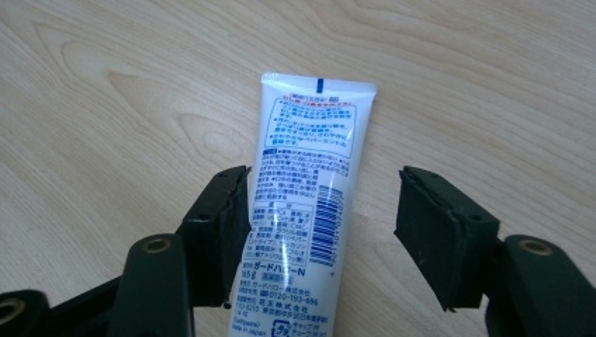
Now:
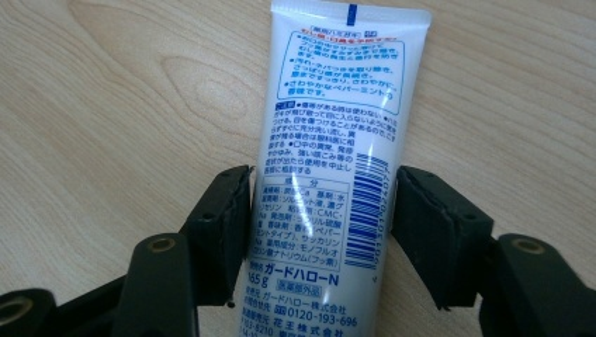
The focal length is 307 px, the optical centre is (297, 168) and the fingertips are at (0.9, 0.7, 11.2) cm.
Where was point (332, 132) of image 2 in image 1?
[302, 170]
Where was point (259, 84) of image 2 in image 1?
[252, 135]
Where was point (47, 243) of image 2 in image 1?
[81, 259]
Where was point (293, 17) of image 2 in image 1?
[277, 87]
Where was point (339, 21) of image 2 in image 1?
[311, 90]
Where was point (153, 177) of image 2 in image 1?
[169, 205]
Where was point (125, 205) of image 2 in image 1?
[146, 227]
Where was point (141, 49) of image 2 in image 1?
[163, 109]
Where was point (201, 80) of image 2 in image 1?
[208, 132]
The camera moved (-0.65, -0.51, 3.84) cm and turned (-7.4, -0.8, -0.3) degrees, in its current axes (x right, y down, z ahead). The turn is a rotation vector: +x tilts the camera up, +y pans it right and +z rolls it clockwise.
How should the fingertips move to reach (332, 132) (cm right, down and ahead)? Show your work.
Match in image 1: (302, 170)
Lens distortion: small
With the camera's turn undone = (302, 170) rotated by (7.4, 0.8, 0.3) degrees = (306, 130)
Shift in x = 306 − 332 = -26 px
Pixels from centre = 306 − 297 = 9 px
Depth = (focal length × move right − pixels from centre × move ahead) ÷ shift = (307 × (-0.65) − 9 × 3.84) ÷ (-26) = (-199.55 − 34.56) ÷ (-26) = -234.11 ÷ (-26) = 9.0 cm
Right of the camera = (x − centre x) × depth ÷ focal length = (332 − 297) × 9.0 ÷ 307 = 1.0 cm
Down from the camera = (y − centre y) × depth ÷ focal length = (132 − 168) × 9.0 ÷ 307 = -1.1 cm
Offset = (right, down, depth) − fingertips = (1.0, -1.1, 9.0) − (0.9, 0.7, 11.2) = (0.1, -1.8, -2.2) cm
Between the fingers? no
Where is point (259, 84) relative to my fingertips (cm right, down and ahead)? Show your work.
Match in image 1: (252, 135)
Lens distortion: small
With the camera's turn undone = (252, 135) rotated by (7.4, 0.8, 0.3) degrees = (256, 94)
Shift in y = 94 − 84 = 10 px
Pixels from centre = 94 − 168 = -74 px
Depth = (focal length × move down − pixels from centre × move ahead) ÷ shift = (307 × (-0.51) − (-74) × 3.84) ÷ 10 = (-156.57 − (-284.16)) ÷ 10 = 127.59 ÷ 10 = 12.8 cm
Right of the camera = (x − centre x) × depth ÷ focal length = (259 − 297) × 12.8 ÷ 307 = -1.6 cm
Down from the camera = (y − centre y) × depth ÷ focal length = (84 − 168) × 12.8 ÷ 307 = -3.5 cm
Offset = (right, down, depth) − fingertips = (-1.6, -3.5, 12.8) − (0.9, 0.7, 11.2) = (-2.5, -4.2, 1.6) cm
Between the fingers? no
